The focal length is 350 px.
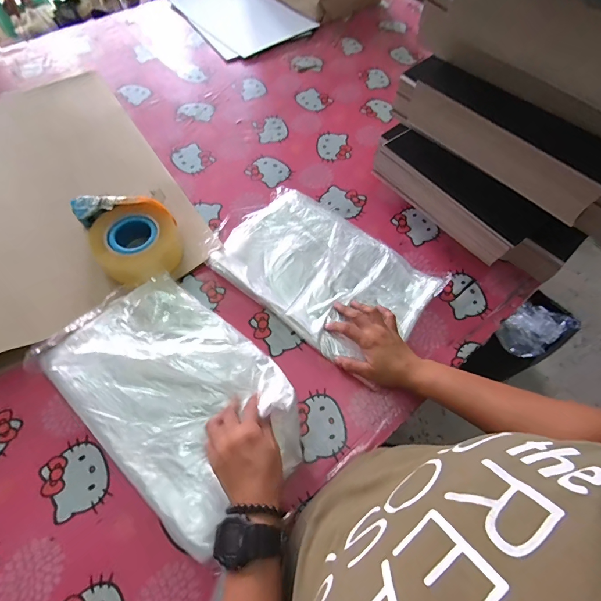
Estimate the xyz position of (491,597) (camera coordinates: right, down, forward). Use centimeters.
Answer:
(9.2, 14.4, 16.8)

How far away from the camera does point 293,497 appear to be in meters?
0.43

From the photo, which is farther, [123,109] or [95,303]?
[123,109]

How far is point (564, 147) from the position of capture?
1.468ft

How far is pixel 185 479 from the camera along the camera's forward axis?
42.3 centimetres

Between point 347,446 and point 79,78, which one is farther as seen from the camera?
point 79,78

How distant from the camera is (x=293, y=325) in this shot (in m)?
0.52

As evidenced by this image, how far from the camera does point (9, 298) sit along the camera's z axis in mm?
483

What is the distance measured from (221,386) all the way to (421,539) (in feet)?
1.05

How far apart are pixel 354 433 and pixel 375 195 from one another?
43.0 centimetres

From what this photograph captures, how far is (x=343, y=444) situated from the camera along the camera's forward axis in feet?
1.52

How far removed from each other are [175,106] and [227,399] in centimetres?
66.0

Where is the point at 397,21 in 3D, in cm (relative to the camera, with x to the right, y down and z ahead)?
(26.3, -75.9, 94.6)

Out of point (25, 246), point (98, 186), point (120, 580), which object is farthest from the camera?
point (98, 186)

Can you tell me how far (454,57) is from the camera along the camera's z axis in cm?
42.5

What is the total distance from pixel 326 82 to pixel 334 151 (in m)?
0.23

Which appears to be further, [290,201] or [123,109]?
[123,109]

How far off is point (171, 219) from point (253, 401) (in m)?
0.32

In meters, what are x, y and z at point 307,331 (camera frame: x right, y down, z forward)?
(0.010, 0.045, 0.518)

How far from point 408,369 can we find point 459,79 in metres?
0.40

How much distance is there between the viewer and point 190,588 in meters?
0.39

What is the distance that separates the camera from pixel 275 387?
17.79 inches

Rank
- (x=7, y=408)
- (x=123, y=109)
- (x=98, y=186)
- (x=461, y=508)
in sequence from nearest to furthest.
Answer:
(x=461, y=508), (x=7, y=408), (x=98, y=186), (x=123, y=109)
